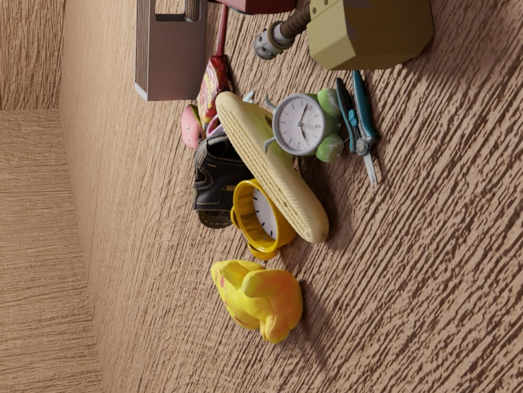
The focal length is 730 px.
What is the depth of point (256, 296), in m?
1.082
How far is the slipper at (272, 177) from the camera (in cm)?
102.5
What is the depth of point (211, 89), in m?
1.343
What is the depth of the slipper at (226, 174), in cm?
120.5
